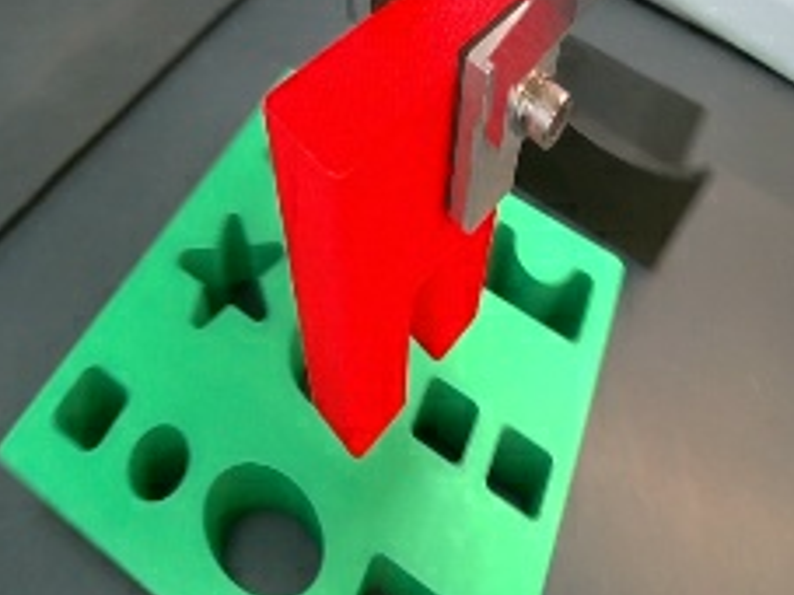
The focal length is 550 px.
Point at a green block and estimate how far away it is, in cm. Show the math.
Position in the image: (180, 418)
Edge pixels: (73, 351), (564, 502)
Span in pixels = √((564 − 73)² + (502 − 351)²) = 514 px
Actual span ≈ 23.8 cm
Depth = focal length × actual span / span in pixels = 550 × 23.8 / 514 = 25.5 cm
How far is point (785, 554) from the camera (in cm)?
29.7
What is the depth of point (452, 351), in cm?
27.9
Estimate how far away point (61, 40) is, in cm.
36.2
